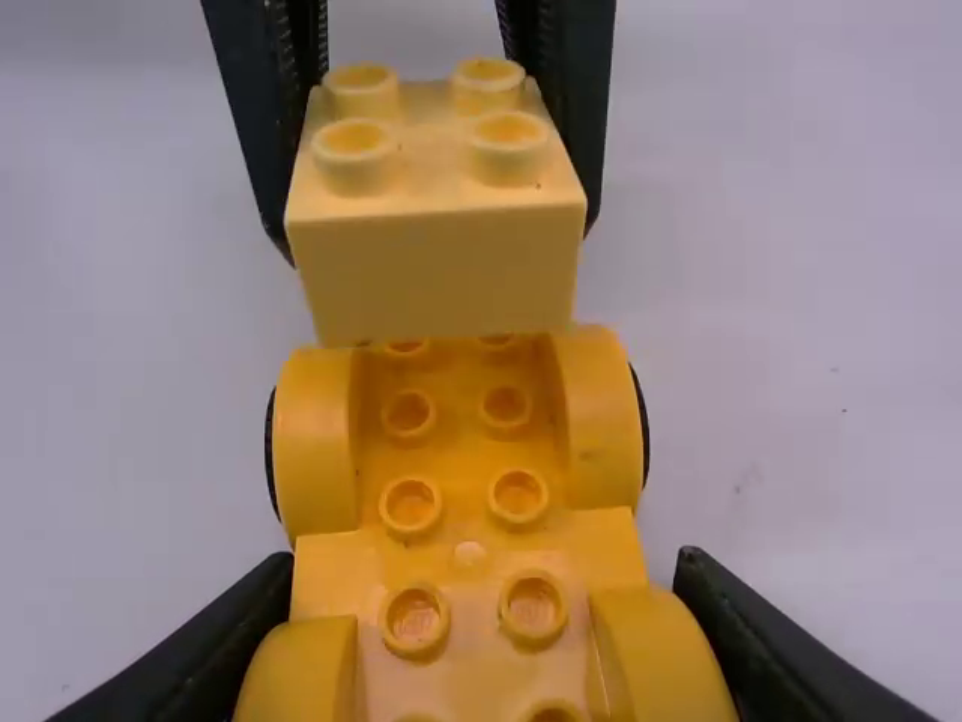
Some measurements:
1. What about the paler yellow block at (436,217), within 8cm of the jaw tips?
Yep.
